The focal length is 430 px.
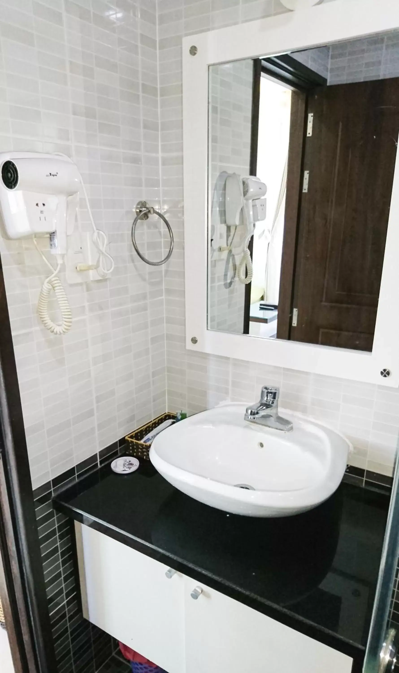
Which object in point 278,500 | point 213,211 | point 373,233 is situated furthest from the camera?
point 213,211

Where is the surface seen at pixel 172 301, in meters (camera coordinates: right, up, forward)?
(-0.10, 0.13, 1.53)

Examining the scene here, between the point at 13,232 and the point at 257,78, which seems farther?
the point at 257,78

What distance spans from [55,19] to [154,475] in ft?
4.15

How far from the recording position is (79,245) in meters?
1.17

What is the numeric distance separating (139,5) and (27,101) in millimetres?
551

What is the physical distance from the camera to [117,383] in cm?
140

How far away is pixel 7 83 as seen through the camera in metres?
0.95

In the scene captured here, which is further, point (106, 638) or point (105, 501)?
point (106, 638)

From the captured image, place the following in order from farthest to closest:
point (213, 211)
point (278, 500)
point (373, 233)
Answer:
point (213, 211) > point (373, 233) > point (278, 500)

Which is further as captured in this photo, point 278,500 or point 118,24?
point 118,24

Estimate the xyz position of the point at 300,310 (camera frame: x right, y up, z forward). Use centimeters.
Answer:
(31, 8, 128)

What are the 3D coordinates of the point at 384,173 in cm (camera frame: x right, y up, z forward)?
(47, 41, 108)

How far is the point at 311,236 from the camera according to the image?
1228 mm

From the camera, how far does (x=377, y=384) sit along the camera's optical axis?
1162 millimetres

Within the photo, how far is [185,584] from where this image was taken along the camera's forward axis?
3.50ft

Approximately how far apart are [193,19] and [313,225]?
2.34 ft

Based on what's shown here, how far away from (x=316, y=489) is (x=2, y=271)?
878 mm

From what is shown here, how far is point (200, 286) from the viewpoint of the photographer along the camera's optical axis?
56.2 inches

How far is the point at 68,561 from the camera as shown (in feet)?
4.28

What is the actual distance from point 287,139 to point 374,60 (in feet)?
0.89

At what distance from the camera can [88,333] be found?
126 cm

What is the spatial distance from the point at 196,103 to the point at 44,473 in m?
1.17
